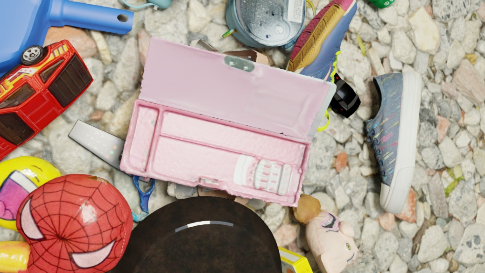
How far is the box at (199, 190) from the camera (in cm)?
59.1
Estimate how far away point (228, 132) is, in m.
0.503
